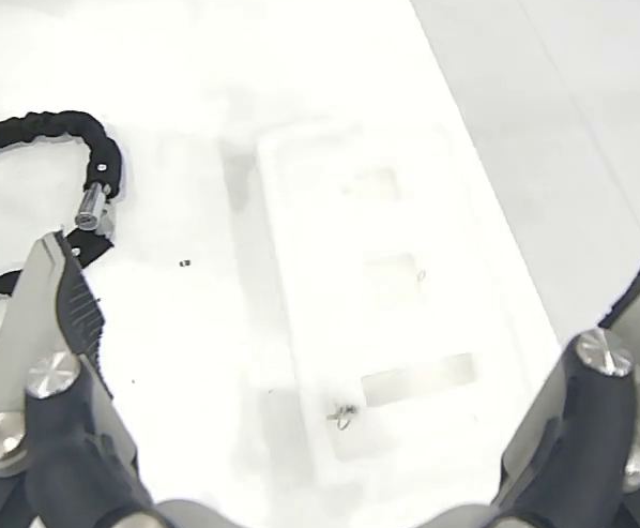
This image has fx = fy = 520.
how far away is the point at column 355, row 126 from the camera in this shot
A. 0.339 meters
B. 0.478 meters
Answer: B.
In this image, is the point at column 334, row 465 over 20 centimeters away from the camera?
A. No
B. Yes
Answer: B.
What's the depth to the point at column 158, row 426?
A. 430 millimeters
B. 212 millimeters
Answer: A.
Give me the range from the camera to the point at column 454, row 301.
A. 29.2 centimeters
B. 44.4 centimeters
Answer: B.
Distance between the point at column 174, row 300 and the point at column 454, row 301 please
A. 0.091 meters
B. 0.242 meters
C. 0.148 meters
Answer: B.
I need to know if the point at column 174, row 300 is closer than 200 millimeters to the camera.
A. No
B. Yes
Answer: A.
